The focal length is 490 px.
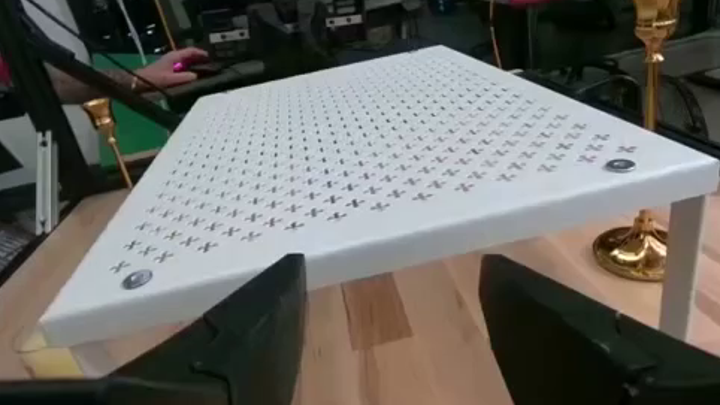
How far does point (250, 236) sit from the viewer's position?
0.17 m

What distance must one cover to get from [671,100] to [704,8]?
2432mm

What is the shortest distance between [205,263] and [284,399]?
8.8cm

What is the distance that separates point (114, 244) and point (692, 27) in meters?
4.65

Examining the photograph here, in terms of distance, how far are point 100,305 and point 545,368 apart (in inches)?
5.26

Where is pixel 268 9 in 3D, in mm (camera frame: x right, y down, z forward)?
(-97, -205, 506)

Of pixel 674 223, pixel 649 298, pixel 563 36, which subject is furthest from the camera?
pixel 563 36

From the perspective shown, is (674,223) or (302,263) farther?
(674,223)

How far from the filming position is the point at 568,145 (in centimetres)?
19.6

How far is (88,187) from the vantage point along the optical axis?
0.73 meters

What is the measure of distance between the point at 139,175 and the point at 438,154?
0.65m

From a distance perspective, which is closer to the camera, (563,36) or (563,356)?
(563,356)

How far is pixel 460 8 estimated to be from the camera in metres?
2.95

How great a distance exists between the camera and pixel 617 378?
0.202 ft

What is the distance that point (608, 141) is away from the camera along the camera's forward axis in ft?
0.63

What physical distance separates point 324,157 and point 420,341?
0.536ft

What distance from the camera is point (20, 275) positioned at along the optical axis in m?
0.53

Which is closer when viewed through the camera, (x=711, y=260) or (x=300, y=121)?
(x=300, y=121)

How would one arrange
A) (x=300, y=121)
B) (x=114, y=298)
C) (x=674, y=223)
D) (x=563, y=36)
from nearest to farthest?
(x=114, y=298) < (x=674, y=223) < (x=300, y=121) < (x=563, y=36)

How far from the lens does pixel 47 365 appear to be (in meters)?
0.34

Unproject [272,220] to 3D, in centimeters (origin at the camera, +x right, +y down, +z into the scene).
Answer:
(-3.3, 0.7, 18.4)

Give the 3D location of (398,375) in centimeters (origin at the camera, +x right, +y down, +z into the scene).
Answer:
(2.4, 11.0, 31.1)

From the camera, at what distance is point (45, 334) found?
0.15m
